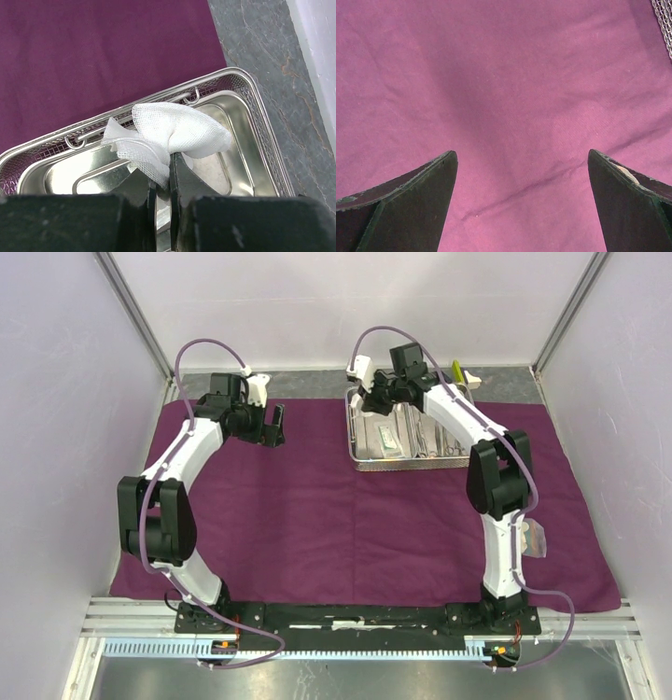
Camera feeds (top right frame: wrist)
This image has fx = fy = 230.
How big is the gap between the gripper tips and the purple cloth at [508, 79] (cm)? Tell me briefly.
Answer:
Around 12.4cm, I'd say.
